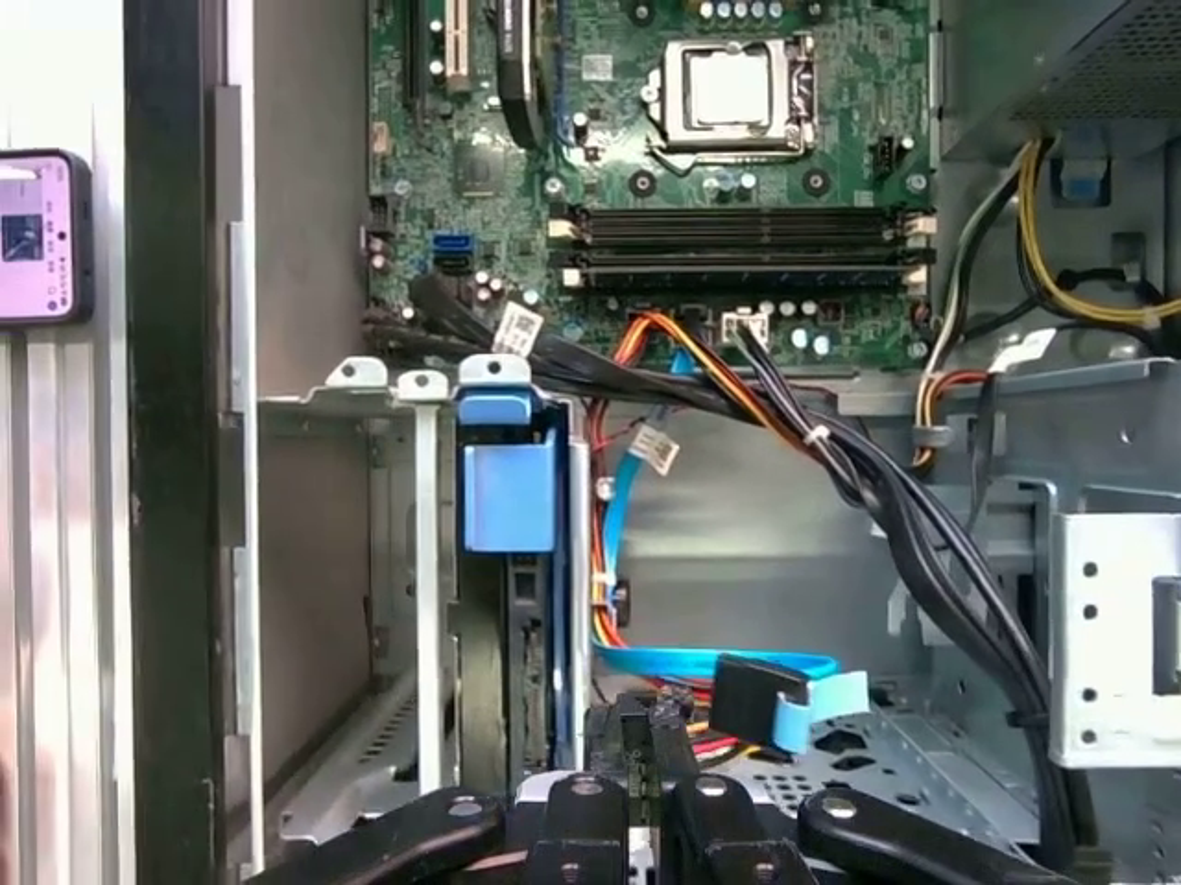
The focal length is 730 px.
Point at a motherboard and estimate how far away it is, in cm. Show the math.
Location: (596, 161)
Edges: (371, 184), (932, 184)
Apparent size = 932 - 371 = 561 px
True size ≈ 24.4 cm
Depth = focal length · true size / apparent size = 730 · 24.4 / 561 = 31.8 cm
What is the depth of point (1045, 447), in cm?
23.4
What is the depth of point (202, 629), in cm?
16.5
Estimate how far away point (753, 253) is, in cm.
30.9
